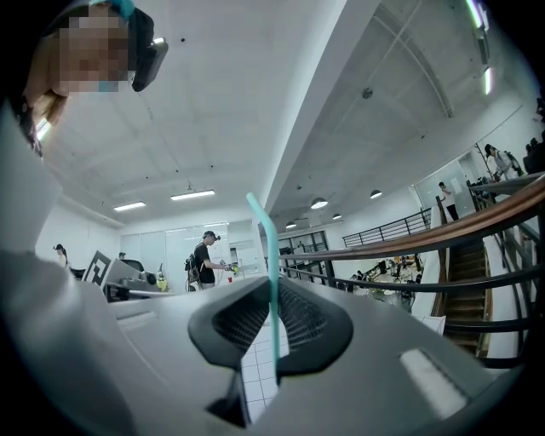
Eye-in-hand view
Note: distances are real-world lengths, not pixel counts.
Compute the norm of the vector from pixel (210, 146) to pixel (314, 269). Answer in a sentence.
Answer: It's about 8.04 meters.
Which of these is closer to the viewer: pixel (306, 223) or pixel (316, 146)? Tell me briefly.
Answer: Pixel (316, 146), by the look of it.
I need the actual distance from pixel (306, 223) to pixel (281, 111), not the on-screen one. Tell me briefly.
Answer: ~5.60 meters
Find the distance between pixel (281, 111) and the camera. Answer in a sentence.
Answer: I'd estimate 1.27 meters.
